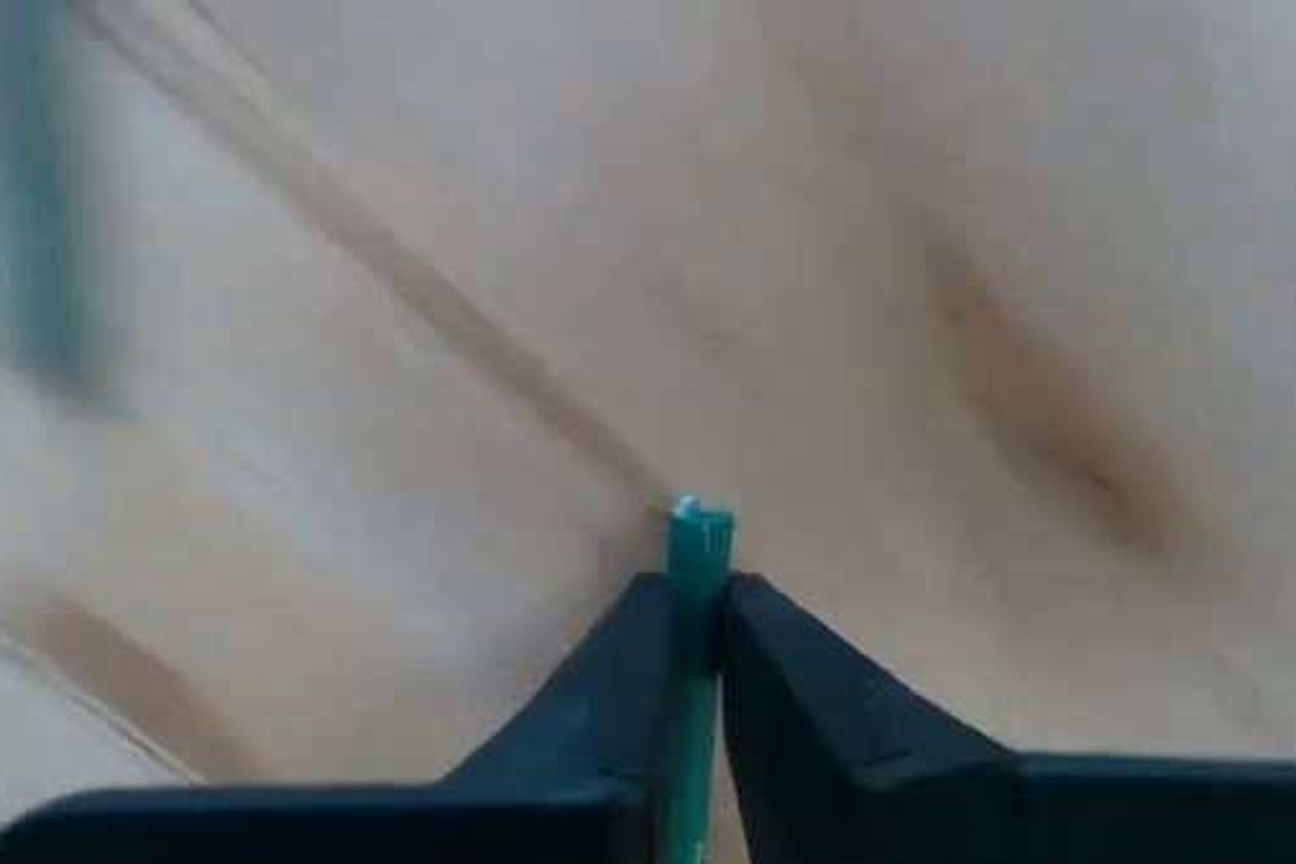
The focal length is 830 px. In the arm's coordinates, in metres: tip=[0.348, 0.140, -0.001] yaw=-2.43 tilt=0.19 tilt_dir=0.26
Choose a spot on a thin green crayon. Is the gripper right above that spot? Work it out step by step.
Thin green crayon: at (694, 553)
Spot straight below the gripper: (690, 582)
Offset right in the image ≈ 0.001 m
Offset up in the image ≈ 0.007 m
Image right, in the arm's axes = (cos(yaw), sin(yaw)) = (cos(-2.43), sin(-2.43)) = (-0.757, -0.653)
Image up, in the arm's axes = (-sin(yaw), cos(yaw)) = (0.653, -0.757)
Move = offset right × image right + offset up × image up = 0.001 × (-0.757, -0.653) + 0.007 × (0.653, -0.757) = (0.004, -0.006) m
Target = tip + move = (0.348, 0.140) + (0.004, -0.006) = (0.352, 0.134) m
Length of the move = √(0.004² + (-0.006)²) = 0.007 m
Lined up (within 0.02 m)? 0.007 < 0.02, so yes
